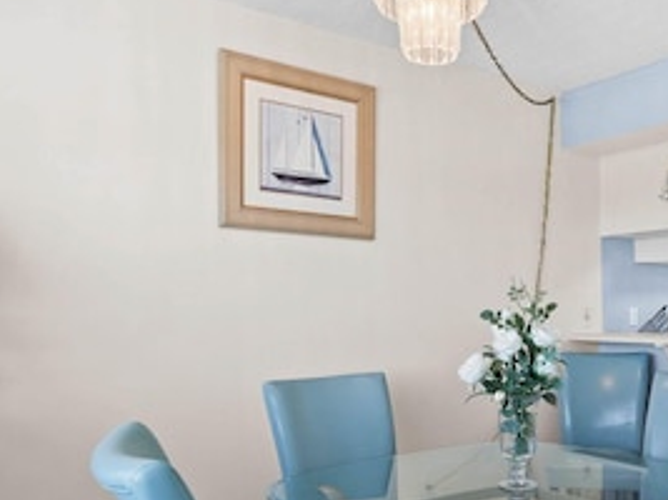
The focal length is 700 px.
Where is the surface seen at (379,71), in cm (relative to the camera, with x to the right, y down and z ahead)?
(23, -79, 329)

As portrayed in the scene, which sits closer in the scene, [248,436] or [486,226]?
[248,436]

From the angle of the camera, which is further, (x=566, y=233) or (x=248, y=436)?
(x=566, y=233)

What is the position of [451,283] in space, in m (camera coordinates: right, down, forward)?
(0.58, 0.17, 3.40)

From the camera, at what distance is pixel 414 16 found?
2000mm

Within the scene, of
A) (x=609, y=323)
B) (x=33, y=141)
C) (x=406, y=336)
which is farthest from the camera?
(x=609, y=323)

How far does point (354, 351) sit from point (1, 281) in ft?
4.21

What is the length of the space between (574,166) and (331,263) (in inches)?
64.1

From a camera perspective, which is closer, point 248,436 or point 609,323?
point 248,436

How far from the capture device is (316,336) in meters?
3.08

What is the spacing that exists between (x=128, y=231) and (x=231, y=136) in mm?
528

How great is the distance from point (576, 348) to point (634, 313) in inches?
20.7

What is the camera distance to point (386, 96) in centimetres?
331

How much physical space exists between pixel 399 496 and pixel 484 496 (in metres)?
0.25

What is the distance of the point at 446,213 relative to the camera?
11.2ft

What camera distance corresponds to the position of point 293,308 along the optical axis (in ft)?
10.0

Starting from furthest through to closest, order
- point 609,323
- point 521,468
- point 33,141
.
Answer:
point 609,323 > point 33,141 > point 521,468

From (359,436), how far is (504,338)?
0.94 m

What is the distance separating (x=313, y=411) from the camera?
8.30ft

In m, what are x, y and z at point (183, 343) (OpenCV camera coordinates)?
(-0.53, 0.37, 2.86)

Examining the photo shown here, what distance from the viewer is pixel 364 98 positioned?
3228mm

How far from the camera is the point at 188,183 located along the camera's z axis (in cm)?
292

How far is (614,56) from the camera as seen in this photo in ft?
10.5
